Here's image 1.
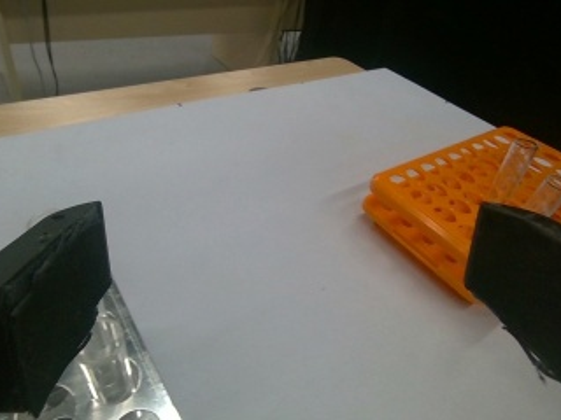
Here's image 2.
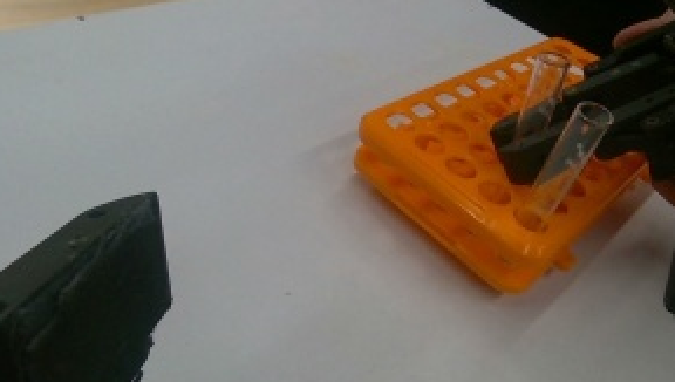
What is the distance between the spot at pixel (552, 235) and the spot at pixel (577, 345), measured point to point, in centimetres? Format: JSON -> {"estimate_cm": 6.4}
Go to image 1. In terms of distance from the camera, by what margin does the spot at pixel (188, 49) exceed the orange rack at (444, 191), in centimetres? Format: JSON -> {"estimate_cm": 189.7}
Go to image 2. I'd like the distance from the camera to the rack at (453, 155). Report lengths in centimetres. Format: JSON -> {"estimate_cm": 27.4}
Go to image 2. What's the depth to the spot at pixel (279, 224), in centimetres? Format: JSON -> {"estimate_cm": 28.3}
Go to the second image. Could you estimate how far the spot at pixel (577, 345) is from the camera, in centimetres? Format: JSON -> {"estimate_cm": 25.7}
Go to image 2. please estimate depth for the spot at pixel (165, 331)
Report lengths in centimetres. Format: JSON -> {"estimate_cm": 22.6}
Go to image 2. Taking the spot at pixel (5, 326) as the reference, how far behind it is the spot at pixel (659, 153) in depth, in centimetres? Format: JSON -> {"estimate_cm": 17.8}
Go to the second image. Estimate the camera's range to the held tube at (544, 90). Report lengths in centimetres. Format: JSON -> {"estimate_cm": 23.8}
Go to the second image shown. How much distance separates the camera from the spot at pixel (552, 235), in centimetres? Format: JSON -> {"estimate_cm": 24.3}
